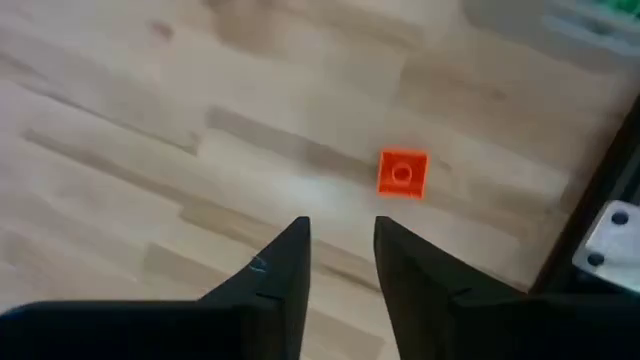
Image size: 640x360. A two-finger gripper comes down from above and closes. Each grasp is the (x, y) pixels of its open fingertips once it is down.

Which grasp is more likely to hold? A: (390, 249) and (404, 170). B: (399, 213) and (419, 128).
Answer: B

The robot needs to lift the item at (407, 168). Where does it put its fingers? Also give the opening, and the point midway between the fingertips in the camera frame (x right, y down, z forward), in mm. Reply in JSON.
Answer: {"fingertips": [[362, 166], [437, 175]], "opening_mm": 54, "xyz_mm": [59, -5, 236]}

